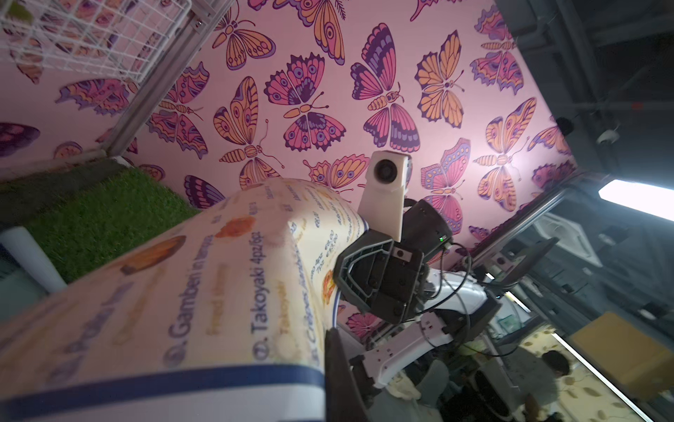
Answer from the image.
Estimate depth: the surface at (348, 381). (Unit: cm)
6.9 centimeters
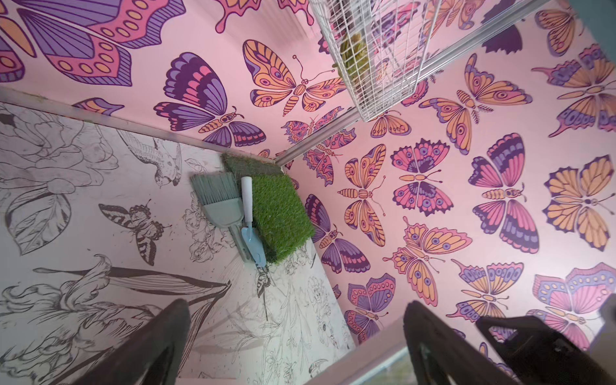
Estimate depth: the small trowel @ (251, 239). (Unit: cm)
49.6 centimeters
